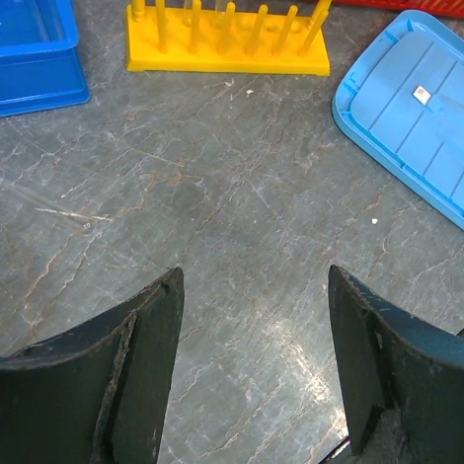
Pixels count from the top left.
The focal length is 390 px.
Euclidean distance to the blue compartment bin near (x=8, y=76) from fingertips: 12 in
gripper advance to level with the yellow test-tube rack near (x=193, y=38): 13 in
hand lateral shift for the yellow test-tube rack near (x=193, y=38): left: 3 in
